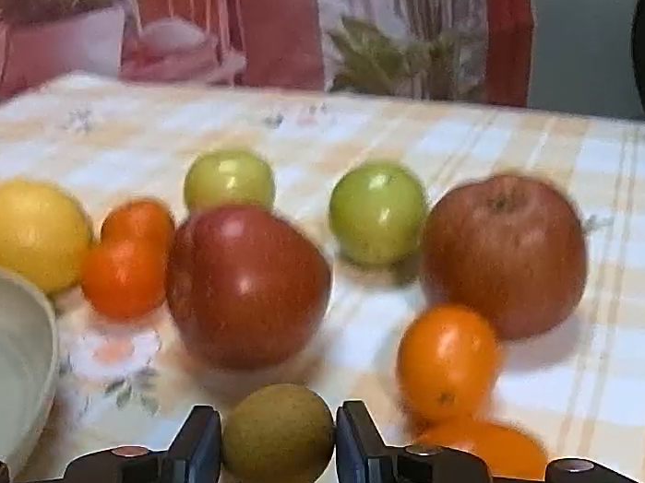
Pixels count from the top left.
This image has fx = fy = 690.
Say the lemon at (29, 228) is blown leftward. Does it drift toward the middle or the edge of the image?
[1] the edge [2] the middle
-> 1
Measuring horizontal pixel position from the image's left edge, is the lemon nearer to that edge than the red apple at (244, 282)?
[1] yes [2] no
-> 1
